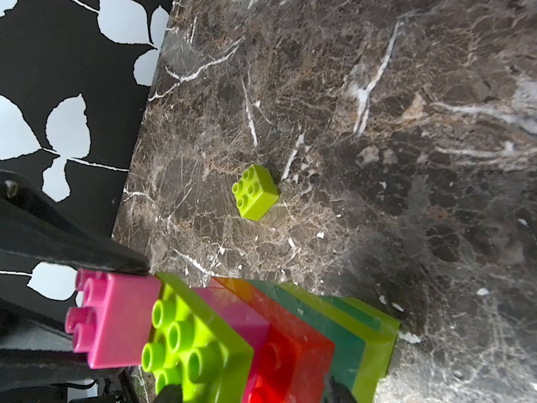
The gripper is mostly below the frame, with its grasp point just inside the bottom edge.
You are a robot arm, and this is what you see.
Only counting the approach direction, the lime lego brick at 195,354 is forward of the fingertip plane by 0.6 centimeters.
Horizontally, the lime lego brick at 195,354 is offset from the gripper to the left.
